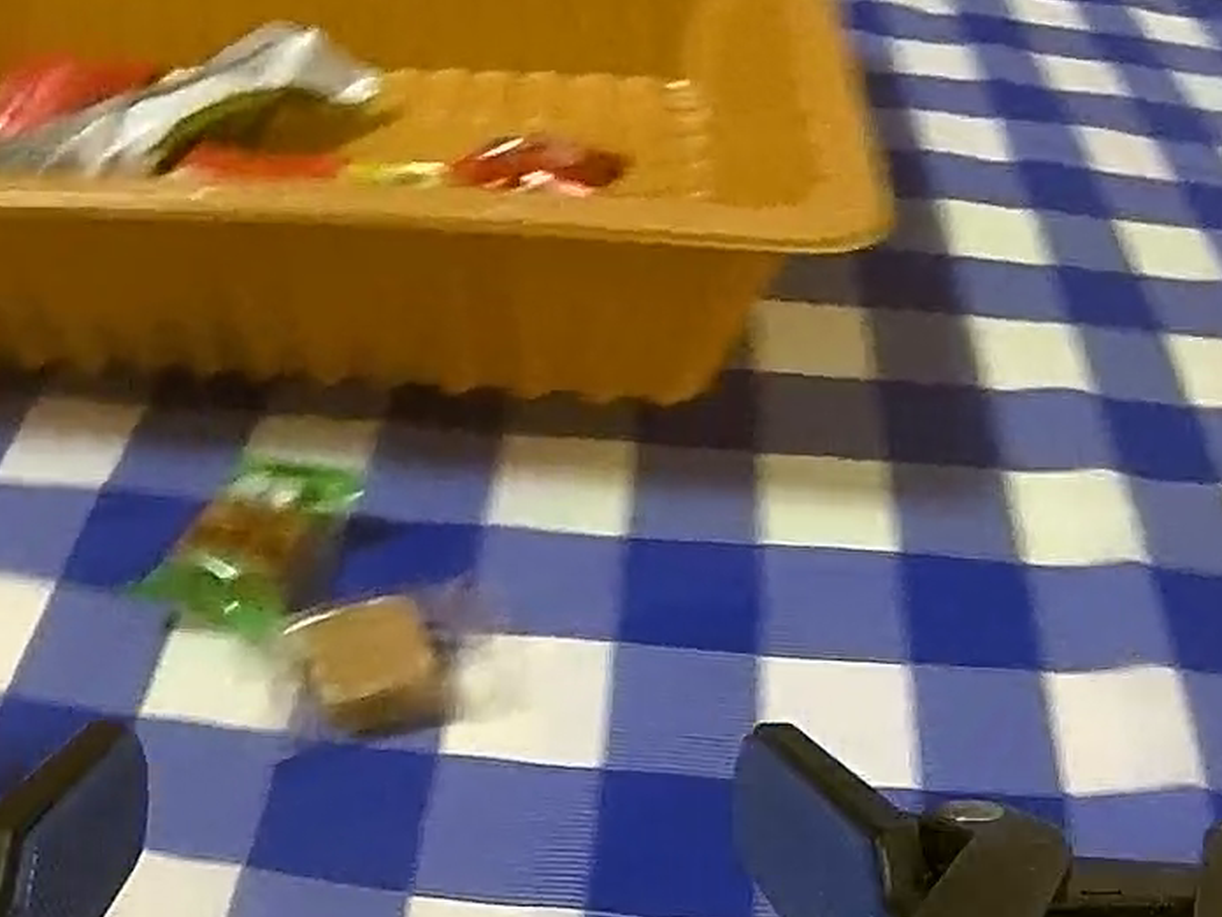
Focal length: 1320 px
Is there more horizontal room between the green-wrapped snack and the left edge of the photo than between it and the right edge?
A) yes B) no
B
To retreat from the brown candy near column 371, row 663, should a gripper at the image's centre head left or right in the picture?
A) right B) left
A
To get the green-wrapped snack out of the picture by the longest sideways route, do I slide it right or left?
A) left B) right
B
